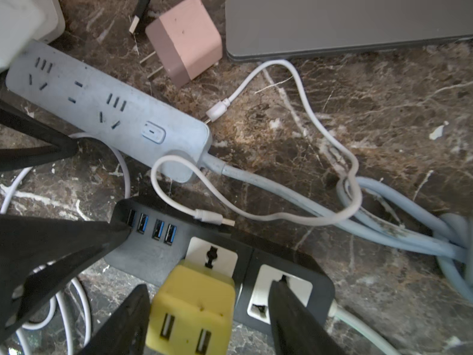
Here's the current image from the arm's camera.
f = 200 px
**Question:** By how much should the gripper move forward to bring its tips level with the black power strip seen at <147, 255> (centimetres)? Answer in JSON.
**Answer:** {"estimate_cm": 4.3}

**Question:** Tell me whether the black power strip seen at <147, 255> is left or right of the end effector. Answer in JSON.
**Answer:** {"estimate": "left"}

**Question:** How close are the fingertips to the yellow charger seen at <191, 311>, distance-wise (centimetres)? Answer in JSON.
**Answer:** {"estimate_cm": 1.2}

